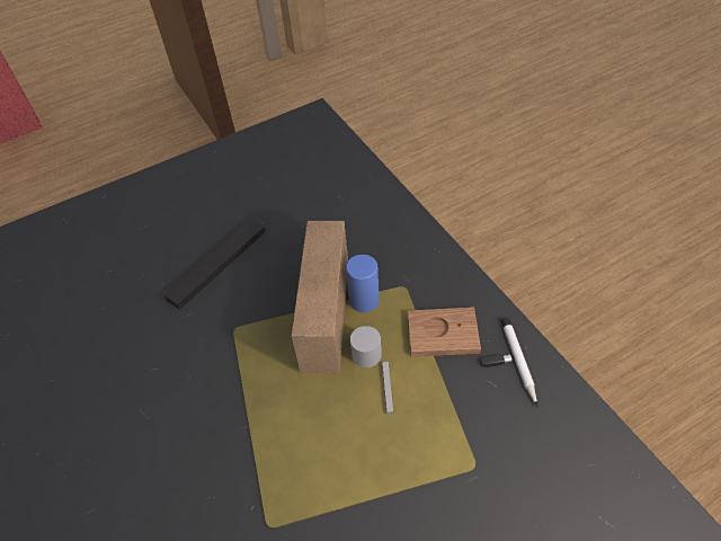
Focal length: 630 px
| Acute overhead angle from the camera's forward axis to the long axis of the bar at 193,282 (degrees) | 41 |
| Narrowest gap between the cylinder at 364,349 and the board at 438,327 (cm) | 4.2 |
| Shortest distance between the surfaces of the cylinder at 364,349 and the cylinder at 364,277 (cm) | 5.2 |
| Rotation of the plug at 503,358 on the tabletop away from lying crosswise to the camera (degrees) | 9 |
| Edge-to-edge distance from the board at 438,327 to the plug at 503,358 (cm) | 1.1 |
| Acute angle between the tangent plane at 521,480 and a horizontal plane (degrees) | 0 |
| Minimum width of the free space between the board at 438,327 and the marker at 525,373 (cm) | 3.8 |
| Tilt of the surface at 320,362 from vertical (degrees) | 0 |
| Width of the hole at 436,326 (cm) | 3.6 |
